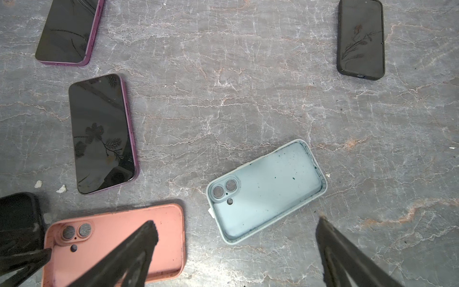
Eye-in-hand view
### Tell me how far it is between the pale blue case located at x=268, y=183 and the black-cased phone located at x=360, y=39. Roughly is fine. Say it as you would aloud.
Two hundred seventy-five millimetres.

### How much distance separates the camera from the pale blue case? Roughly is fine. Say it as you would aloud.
Two hundred sixteen millimetres.

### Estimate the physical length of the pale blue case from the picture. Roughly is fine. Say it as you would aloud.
One hundred fifty-four millimetres.

